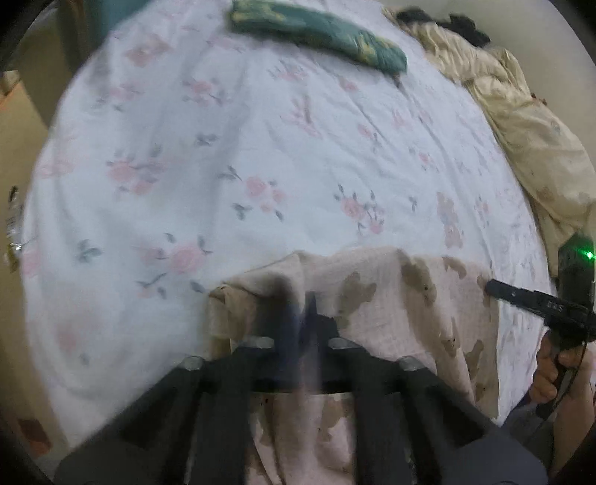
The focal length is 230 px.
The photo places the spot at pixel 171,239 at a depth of five inches.
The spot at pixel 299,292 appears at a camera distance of five inches.
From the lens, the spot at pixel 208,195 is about six inches away.
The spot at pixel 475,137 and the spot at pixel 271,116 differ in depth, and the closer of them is the spot at pixel 271,116.
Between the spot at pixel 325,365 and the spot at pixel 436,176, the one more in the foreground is the spot at pixel 325,365.
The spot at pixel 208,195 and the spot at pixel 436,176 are eleven inches apart.
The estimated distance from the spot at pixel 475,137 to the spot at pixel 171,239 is twenty-three inches.
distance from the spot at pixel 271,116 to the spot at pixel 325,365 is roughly eight inches
